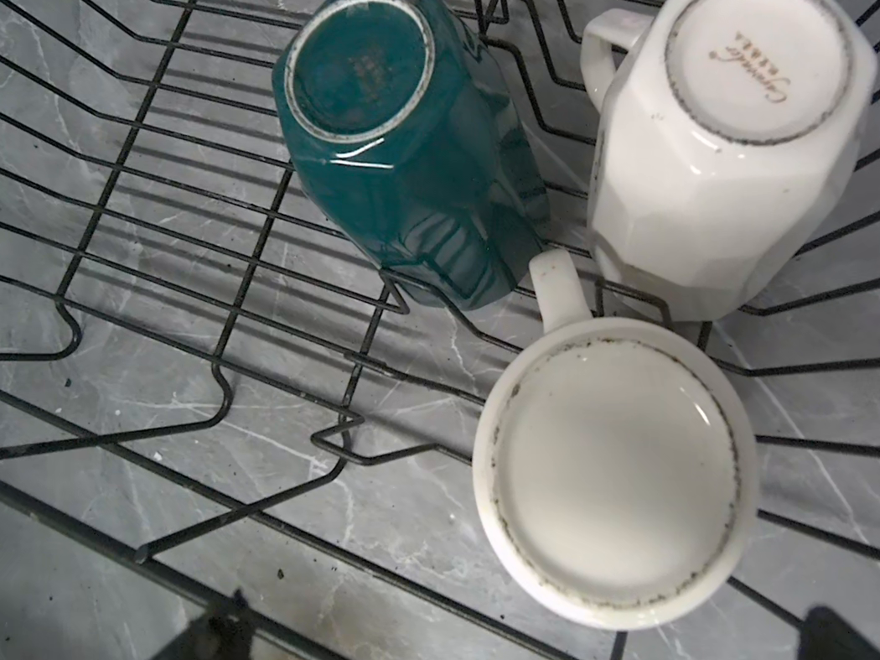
**Question:** Would turning the camera to the left make the tall cream mug @ 613,473 drift toward the edge of the frame?
**Answer:** yes

**Question:** A crop window is centered on the dark-green mug @ 368,90. To re-center it on the tall cream mug @ 613,473, which way should it slide, left or right?
**Answer:** right

**Question:** After mirroring the image top-to-bottom, is the faceted white mug @ 751,73 on the left or right side?
**Answer:** right

**Question:** Which way could the dark-green mug @ 368,90 slide in the image and risk hitting the faceted white mug @ 751,73, right or left?
**Answer:** right

**Question:** Cutting away the image from the bottom up, is the tall cream mug @ 613,473 gone before the faceted white mug @ 751,73?
**Answer:** yes

